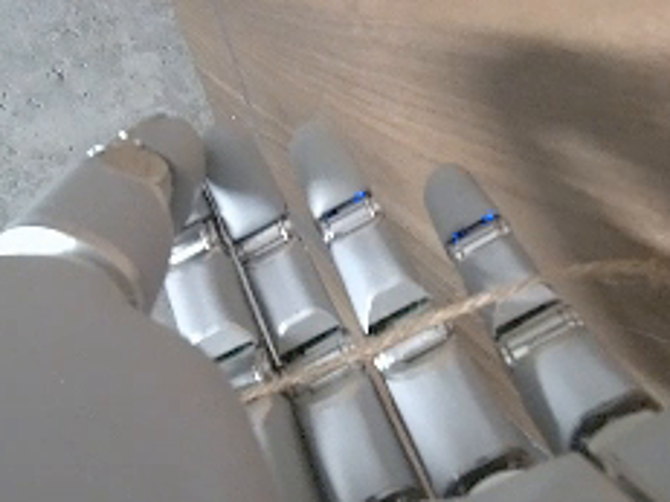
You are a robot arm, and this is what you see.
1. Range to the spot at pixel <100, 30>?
about 28.1 inches
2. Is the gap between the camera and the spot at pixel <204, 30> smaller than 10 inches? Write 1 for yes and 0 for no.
0
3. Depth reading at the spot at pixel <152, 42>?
about 29.1 inches
